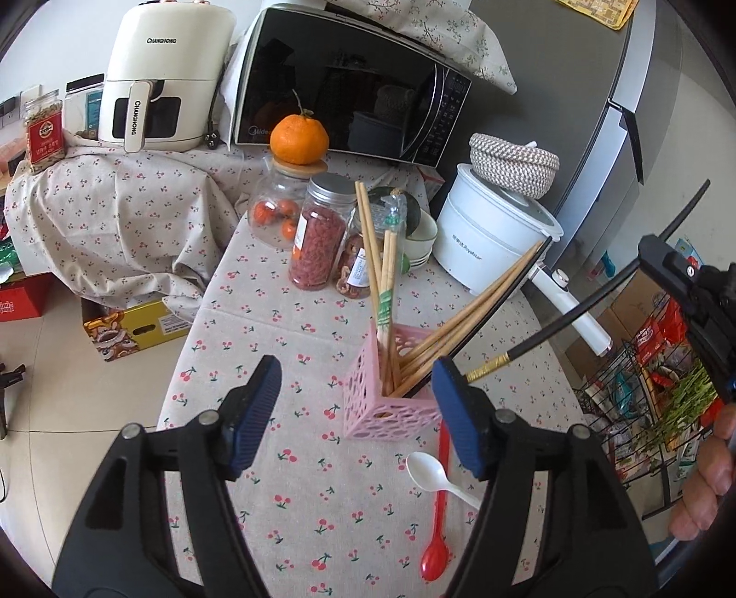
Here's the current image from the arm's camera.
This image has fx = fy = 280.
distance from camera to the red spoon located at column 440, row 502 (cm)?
21 centimetres.
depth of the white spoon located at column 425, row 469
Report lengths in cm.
23 centimetres.
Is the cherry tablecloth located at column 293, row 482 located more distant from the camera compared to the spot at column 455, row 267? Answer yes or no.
No.
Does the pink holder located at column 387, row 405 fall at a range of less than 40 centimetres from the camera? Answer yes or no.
Yes.
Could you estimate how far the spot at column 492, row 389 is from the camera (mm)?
340 millimetres.
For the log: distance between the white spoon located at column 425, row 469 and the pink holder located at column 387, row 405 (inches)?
5 inches.
